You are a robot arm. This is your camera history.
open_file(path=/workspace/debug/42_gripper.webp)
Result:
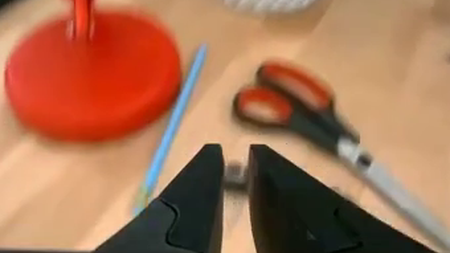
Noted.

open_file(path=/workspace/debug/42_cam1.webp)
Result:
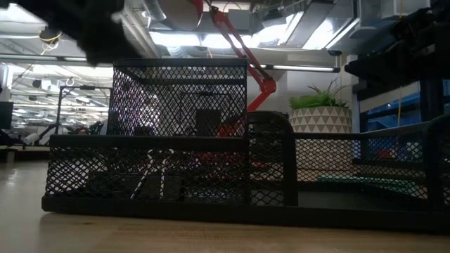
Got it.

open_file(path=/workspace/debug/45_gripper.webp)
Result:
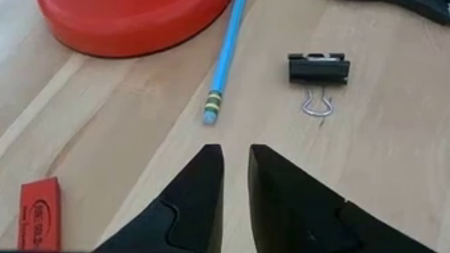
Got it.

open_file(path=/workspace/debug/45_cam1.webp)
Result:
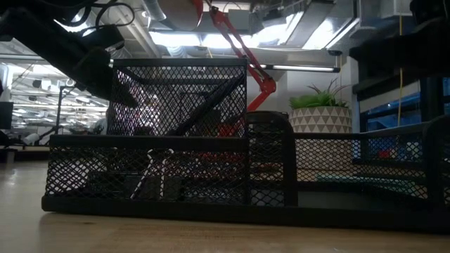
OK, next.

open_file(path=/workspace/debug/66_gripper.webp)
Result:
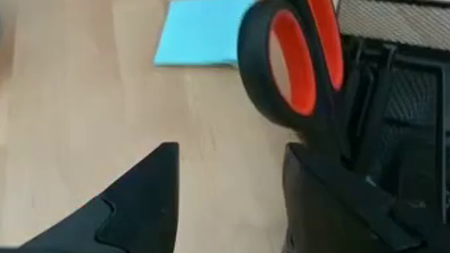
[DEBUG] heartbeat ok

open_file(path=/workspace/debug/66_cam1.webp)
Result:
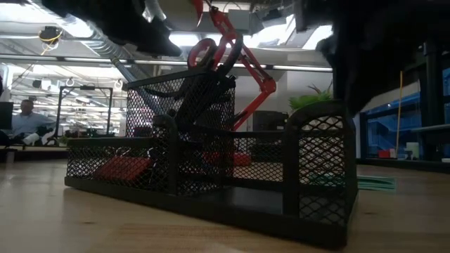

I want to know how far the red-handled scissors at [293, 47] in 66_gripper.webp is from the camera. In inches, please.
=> 5.5 inches
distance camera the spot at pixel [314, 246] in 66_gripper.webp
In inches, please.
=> 3.6 inches
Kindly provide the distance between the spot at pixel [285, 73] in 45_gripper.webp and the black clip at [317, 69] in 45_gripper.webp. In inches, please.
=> 0.8 inches
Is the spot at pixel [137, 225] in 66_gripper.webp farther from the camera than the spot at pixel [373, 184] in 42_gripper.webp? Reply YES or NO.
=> NO
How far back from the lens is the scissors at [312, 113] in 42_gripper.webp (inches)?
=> 13.4 inches
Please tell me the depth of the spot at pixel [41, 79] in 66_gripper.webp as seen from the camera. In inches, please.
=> 13.4 inches
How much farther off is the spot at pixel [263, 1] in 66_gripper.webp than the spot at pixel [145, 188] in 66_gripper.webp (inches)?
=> 1.9 inches
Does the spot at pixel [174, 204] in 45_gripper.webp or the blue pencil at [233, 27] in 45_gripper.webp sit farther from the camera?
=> the blue pencil at [233, 27] in 45_gripper.webp
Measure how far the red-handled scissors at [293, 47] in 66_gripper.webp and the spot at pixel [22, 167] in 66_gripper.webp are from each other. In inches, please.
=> 9.3 inches
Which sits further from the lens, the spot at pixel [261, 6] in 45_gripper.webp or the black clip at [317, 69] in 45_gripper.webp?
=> the spot at pixel [261, 6] in 45_gripper.webp
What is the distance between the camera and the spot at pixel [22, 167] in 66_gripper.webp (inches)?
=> 11.7 inches
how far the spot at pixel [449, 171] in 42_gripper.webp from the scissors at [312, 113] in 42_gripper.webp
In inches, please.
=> 4.0 inches
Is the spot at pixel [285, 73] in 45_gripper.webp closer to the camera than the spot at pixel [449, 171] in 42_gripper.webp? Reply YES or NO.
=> YES
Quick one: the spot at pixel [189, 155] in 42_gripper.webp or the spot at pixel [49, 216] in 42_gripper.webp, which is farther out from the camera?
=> the spot at pixel [189, 155] in 42_gripper.webp
